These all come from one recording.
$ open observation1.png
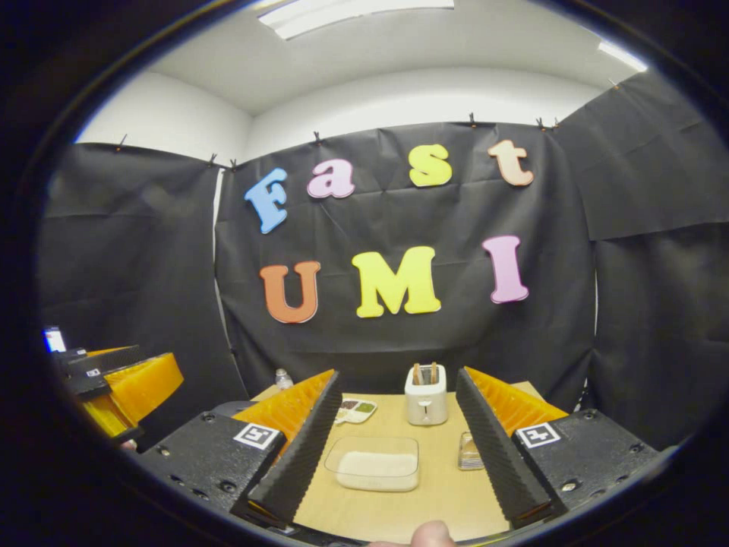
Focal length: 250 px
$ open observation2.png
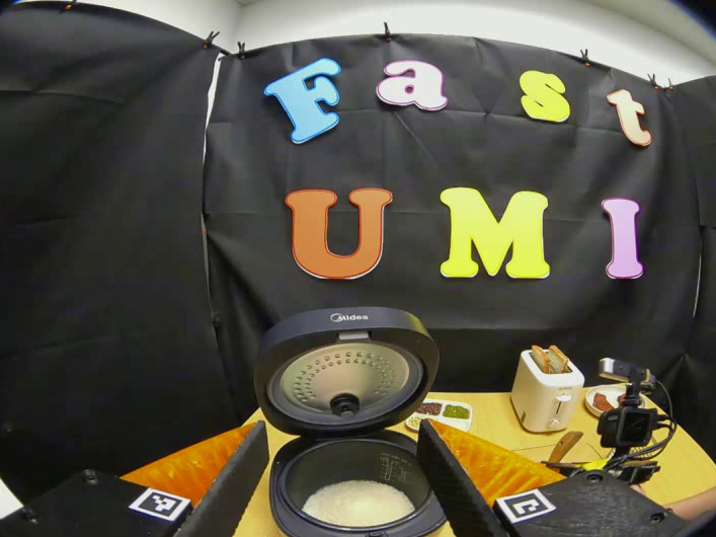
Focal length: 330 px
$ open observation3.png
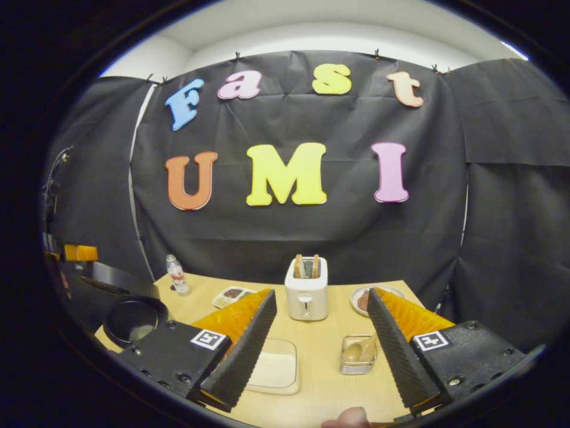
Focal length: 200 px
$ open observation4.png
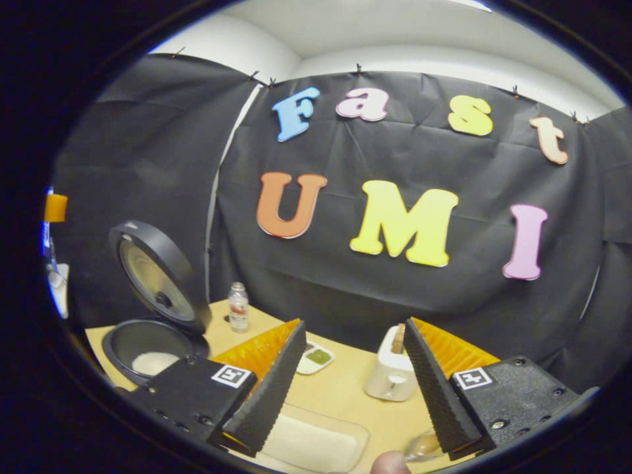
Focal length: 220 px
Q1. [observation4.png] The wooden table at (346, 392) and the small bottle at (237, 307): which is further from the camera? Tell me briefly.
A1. The farther one is the small bottle.

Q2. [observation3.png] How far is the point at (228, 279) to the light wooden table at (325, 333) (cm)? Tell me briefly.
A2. The distance is about 58.8 cm.

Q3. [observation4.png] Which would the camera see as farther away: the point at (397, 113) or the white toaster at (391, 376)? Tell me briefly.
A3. My answer is the point at (397, 113).

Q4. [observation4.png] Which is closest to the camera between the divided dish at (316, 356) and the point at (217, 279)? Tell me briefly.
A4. It looks like the divided dish at (316, 356) is nearer.

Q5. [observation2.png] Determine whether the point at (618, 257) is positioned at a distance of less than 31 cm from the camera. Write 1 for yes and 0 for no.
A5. 0

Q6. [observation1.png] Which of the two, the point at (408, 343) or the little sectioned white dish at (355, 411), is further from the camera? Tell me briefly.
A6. Looks like the point at (408, 343).

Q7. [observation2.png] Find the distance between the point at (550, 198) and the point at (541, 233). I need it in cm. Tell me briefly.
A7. The distance is about 12.8 cm.

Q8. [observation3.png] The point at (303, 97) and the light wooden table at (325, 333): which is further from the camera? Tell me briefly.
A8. The point at (303, 97) is further away.

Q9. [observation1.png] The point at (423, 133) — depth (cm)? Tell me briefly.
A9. Close to 101.3 cm.

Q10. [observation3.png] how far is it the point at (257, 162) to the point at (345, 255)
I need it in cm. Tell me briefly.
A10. That's roughly 59.8 cm.

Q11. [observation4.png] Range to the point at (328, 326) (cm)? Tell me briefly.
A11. Maybe 74.3 cm.

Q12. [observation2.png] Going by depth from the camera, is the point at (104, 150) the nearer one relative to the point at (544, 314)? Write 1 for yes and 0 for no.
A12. 1

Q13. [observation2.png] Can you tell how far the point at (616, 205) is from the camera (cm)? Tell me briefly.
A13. 74.2 cm, roughly.

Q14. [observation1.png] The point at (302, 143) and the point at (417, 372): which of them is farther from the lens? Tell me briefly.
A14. It's the point at (302, 143).

